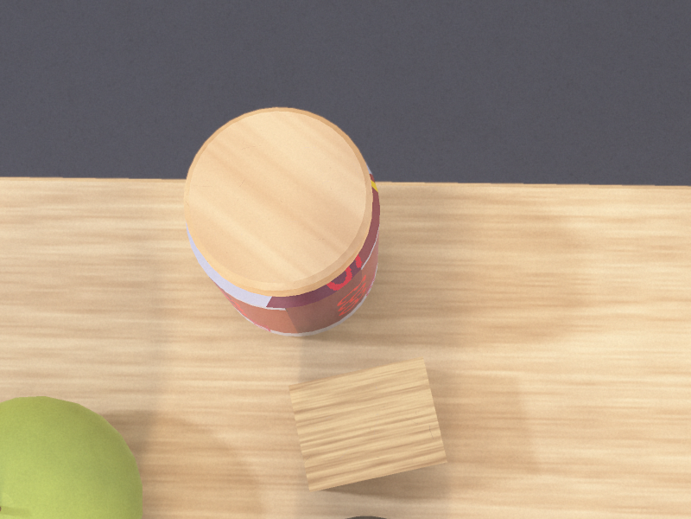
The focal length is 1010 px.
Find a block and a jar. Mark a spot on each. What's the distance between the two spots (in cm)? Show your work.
Block: pixel (367, 424), depth ≈ 35.2 cm
Jar: pixel (284, 220), depth ≈ 31.2 cm
Offset in the image plane ≈ 7.4 cm
Depth offset = 35.2 - 31.2 = 4.0 cm
Total distance = sqrt(offset in the image plane^2 + depth offset^2) = sqrt(7.4^2 + 4.0^2) = 8.4 cm
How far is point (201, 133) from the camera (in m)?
1.058
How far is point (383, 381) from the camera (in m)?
0.354
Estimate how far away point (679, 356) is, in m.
0.397
